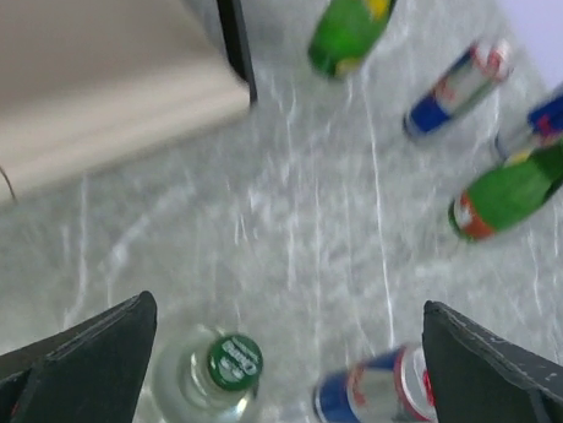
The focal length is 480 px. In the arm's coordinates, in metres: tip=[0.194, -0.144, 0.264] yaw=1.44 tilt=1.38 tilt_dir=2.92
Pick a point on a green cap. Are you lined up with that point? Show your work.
Green cap: pixel (236, 362)
Where the gripper would land if it went straight down: (215, 368)
Offset right in the image ≈ 0.010 m
Offset up in the image ≈ 0.003 m
Image right, in the arm's axes = (cos(yaw), sin(yaw)) = (cos(1.44), sin(1.44)) = (0.130, 0.991)
Image up, in the arm's axes = (-sin(yaw), cos(yaw)) = (-0.991, 0.130)
Move = offset right × image right + offset up × image up = 0.010 × (0.130, 0.991) + 0.003 × (-0.991, 0.130) = (-0.002, 0.010) m
Target = tip + move = (0.194, -0.144) + (-0.002, 0.010) = (0.192, -0.134) m
Distance to move = √((-0.002)² + 0.010²) = 0.010 m
Lined up (within 0.02 m)? 0.010 < 0.02, so yes
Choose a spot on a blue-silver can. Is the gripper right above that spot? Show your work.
Blue-silver can: pixel (376, 388)
Where the gripper would land if it went straight down: (215, 368)
Offset right in the image ≈ 0.126 m
Offset up in the image ≈ 0.016 m (measured parallel to the ground, though from here the point appears below the landing spot)
Image right, in the arm's axes = (cos(yaw), sin(yaw)) = (cos(1.44), sin(1.44)) = (0.130, 0.991)
Image up, in the arm's axes = (-sin(yaw), cos(yaw)) = (-0.991, 0.130)
Move = offset right × image right + offset up × image up = 0.126 × (0.130, 0.991) + 0.016 × (-0.991, 0.130) = (0.001, 0.127) m
Target = tip + move = (0.194, -0.144) + (0.001, 0.127) = (0.195, -0.017) m
Distance to move = √(0.001² + 0.127²) = 0.127 m
Lined up (within 0.02 m)? 0.127 ≥ 0.02, so no
